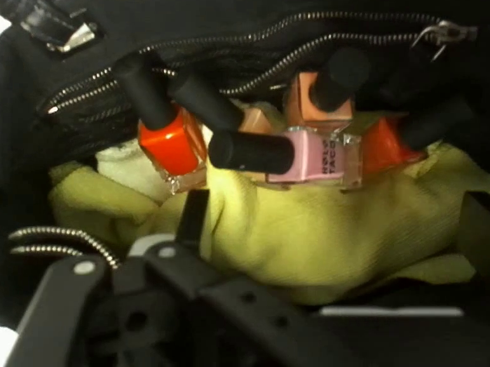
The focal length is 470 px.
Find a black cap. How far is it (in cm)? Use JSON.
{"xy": [344, 73], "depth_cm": 18.4}
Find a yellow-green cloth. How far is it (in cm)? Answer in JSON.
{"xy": [321, 240], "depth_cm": 24.3}
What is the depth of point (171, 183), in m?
0.249
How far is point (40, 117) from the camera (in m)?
0.220
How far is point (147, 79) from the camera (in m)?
0.214
